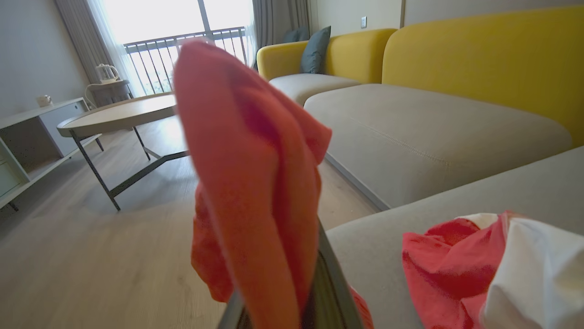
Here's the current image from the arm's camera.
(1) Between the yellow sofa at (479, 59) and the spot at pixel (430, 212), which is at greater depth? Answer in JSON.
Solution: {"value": "yellow sofa at (479, 59)"}
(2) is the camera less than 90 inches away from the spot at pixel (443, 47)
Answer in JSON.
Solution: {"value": true}
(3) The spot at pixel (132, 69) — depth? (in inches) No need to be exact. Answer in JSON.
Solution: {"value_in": 121}
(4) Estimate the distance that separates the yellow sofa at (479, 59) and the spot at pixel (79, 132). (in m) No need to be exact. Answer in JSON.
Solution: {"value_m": 1.76}
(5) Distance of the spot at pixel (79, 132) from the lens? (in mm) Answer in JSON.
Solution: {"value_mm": 980}
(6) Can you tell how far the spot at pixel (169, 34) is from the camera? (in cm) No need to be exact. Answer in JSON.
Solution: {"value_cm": 310}
